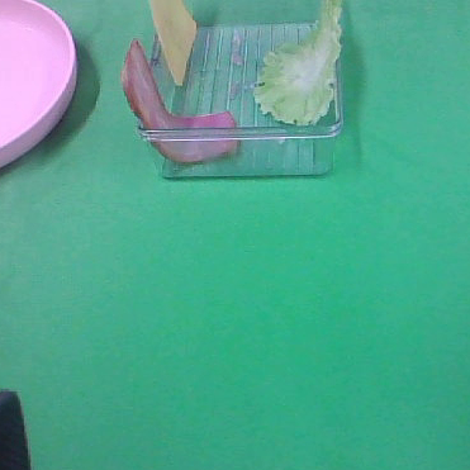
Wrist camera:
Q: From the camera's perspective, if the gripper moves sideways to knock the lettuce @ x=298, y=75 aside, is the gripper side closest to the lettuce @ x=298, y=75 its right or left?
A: Right
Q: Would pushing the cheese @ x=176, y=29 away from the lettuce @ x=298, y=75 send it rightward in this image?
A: No
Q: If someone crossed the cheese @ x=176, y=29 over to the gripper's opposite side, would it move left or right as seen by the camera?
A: Right
